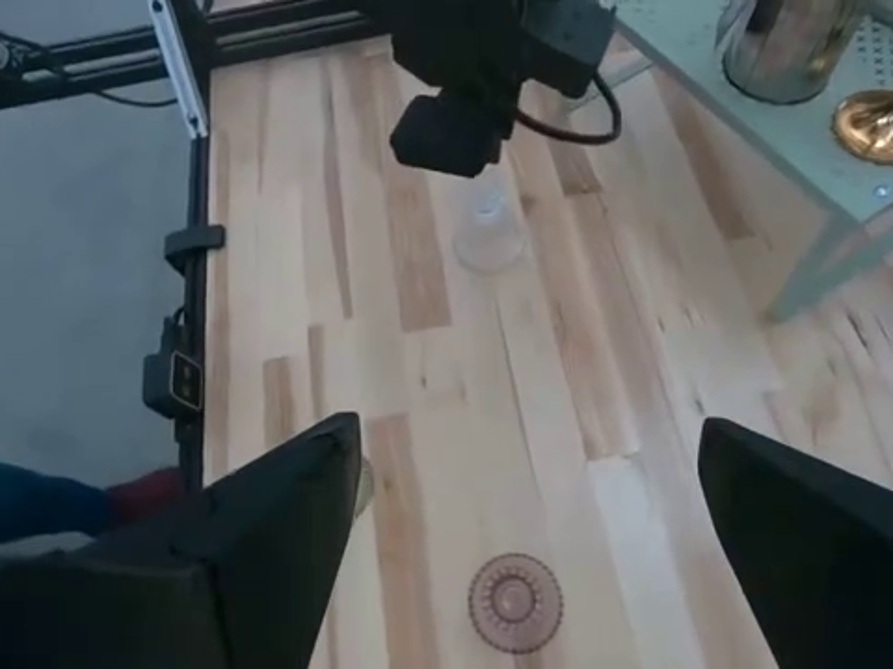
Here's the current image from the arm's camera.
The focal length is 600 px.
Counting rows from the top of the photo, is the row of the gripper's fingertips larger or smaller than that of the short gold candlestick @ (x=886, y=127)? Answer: larger
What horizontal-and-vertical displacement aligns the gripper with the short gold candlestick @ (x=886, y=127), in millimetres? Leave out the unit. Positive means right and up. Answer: [265, 48]
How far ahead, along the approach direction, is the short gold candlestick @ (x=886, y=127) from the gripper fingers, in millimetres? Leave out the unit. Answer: 332
